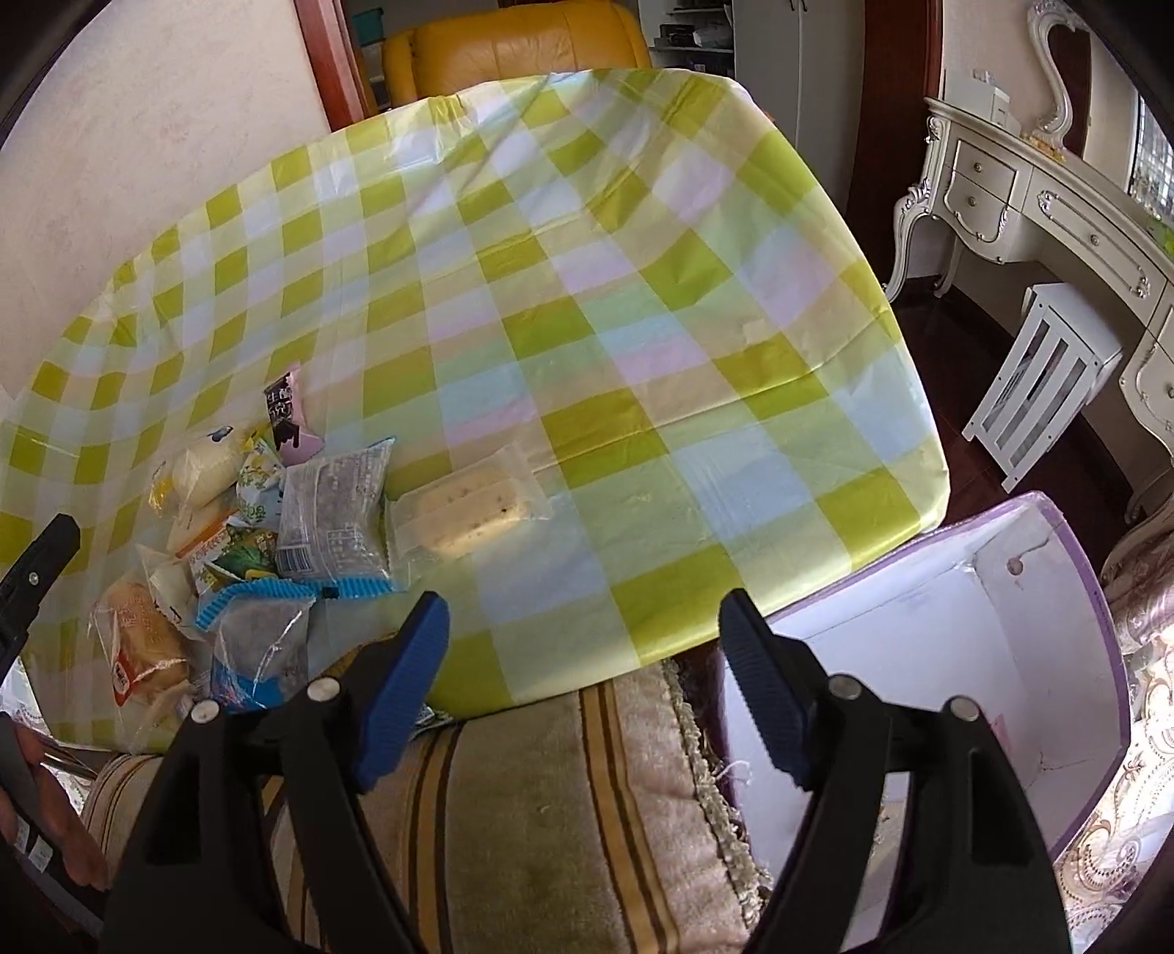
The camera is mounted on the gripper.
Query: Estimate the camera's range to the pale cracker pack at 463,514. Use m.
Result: Roughly 0.21 m.
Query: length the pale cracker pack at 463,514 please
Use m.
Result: Maybe 0.08 m.
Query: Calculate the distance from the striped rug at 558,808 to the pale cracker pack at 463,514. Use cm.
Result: My estimate is 14 cm.
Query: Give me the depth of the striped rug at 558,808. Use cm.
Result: Roughly 13 cm from the viewpoint.
